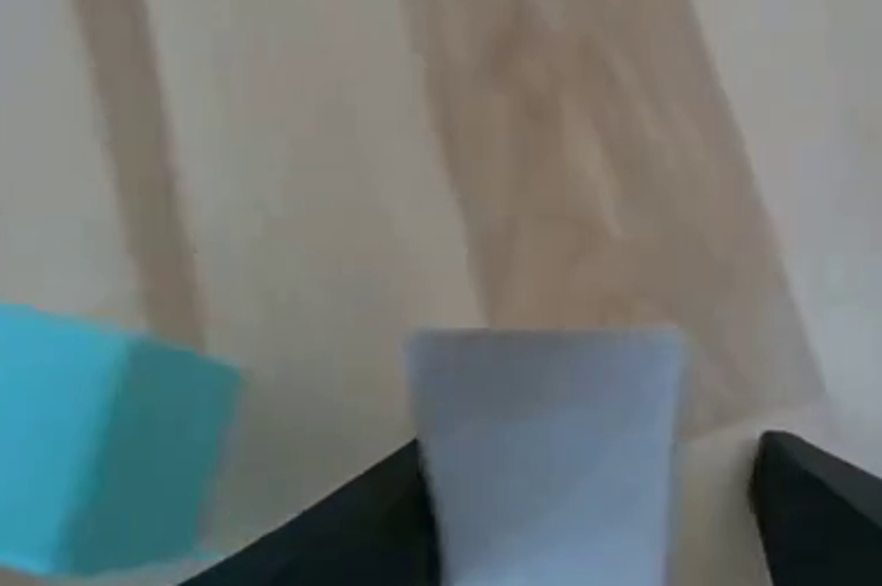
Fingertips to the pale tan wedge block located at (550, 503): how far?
22mm
